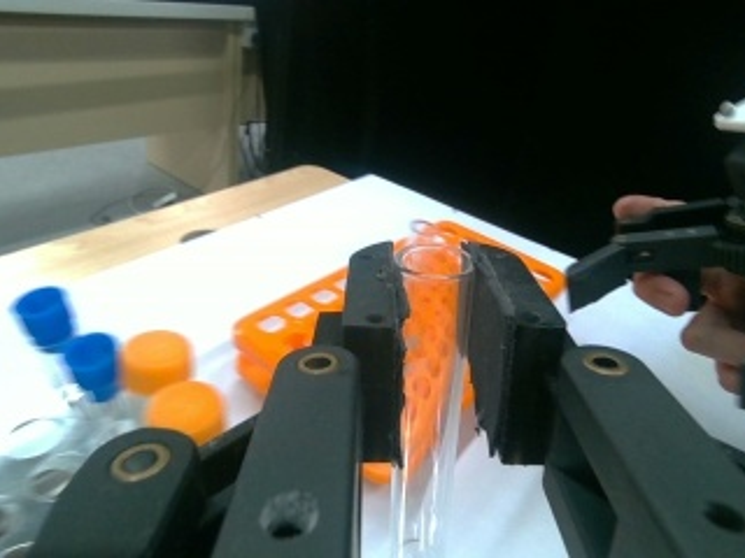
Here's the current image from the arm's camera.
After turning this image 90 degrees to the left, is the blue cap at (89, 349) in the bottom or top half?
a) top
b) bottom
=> b
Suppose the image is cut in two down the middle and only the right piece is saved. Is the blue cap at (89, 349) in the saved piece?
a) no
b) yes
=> a
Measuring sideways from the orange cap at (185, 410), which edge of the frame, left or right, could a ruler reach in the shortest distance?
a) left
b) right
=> a
